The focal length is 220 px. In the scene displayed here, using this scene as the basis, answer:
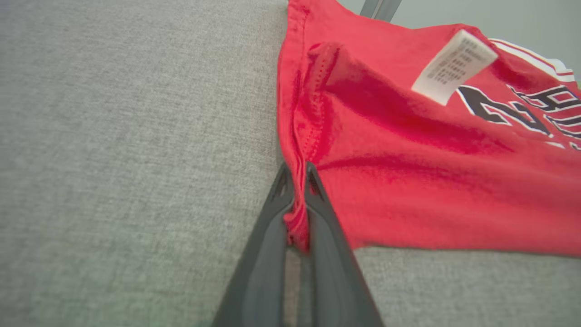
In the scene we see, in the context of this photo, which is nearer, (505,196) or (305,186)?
(305,186)

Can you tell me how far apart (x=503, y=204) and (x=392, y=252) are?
6.9cm

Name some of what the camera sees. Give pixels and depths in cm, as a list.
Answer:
- tabletop (135,159): 8.8 cm
- garment (431,181): 10.5 cm
- label (453,66): 10.3 cm

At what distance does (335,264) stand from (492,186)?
0.329 ft

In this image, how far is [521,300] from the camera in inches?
3.47

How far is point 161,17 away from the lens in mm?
151

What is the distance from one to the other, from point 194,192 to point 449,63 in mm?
128

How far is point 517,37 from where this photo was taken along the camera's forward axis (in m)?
0.53

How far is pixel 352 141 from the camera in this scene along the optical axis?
106mm

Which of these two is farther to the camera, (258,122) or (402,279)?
(258,122)

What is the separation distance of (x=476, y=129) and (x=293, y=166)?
110 mm

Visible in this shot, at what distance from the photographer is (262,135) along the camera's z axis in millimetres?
107

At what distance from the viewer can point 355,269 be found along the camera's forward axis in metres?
0.06

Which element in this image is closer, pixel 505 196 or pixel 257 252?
pixel 257 252

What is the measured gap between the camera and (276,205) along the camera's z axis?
0.258ft

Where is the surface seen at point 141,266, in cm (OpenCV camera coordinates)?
(-4.8, 3.6, 7.0)

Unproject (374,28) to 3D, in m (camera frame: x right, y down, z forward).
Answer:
(0.081, -0.124, 0.214)

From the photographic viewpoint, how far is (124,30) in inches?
5.29
